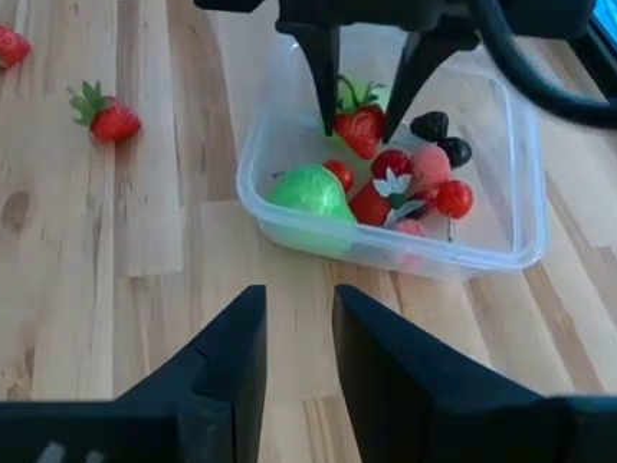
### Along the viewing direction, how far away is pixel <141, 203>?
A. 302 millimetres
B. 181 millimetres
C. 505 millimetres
A

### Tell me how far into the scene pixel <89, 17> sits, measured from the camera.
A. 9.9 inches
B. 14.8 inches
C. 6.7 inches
B

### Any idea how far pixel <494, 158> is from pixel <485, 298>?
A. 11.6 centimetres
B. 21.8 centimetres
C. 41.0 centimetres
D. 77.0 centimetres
A

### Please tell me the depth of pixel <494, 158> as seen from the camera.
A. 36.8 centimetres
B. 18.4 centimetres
A

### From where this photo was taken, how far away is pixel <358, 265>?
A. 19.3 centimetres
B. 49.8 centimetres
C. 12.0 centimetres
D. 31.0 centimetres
D

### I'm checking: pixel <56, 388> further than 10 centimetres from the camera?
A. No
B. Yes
B

